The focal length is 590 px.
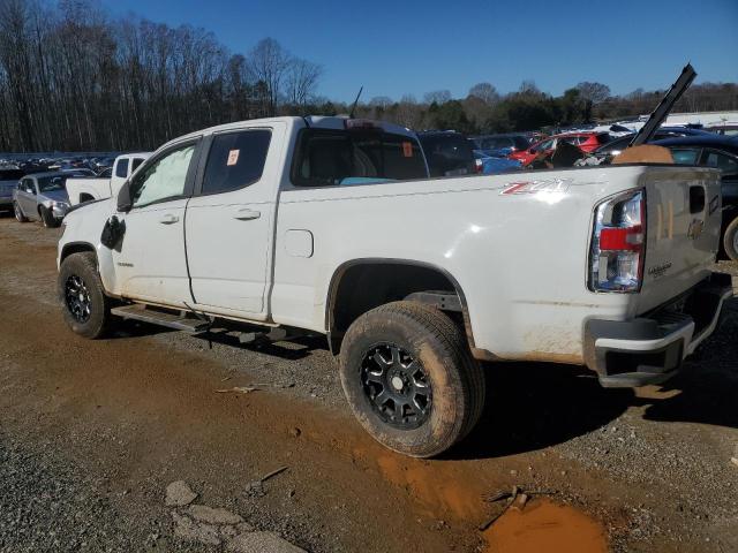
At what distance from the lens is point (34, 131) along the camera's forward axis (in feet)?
245

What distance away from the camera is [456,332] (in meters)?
3.20

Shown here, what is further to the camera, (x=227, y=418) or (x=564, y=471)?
(x=227, y=418)

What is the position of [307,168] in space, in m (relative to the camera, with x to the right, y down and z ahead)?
(-0.44, -0.77, 4.24)

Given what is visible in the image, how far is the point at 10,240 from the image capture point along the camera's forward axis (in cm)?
1491

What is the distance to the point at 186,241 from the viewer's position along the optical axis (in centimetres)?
462

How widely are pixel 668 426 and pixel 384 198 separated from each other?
2.28 metres

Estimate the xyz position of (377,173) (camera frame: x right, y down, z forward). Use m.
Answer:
(0.07, -0.85, 4.86)

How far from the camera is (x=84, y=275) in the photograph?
5727 millimetres

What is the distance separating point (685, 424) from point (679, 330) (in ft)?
4.12

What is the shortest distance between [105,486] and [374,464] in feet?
4.92

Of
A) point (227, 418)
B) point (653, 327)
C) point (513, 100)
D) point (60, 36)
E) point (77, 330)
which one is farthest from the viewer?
point (60, 36)

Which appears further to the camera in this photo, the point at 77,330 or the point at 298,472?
the point at 77,330

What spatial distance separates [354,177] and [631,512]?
9.45ft

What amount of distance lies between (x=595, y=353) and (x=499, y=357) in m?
0.48

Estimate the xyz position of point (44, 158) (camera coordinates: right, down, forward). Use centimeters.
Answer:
(-2744, -999, 4991)

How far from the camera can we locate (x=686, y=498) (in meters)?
2.95

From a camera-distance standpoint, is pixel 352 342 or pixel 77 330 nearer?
pixel 352 342

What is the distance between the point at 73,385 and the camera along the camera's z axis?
15.9 feet

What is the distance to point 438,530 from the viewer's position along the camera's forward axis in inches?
110

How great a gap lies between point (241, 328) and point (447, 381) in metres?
2.88

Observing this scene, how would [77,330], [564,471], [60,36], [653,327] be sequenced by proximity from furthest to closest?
[60,36] > [77,330] > [564,471] > [653,327]

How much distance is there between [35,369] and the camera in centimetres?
529
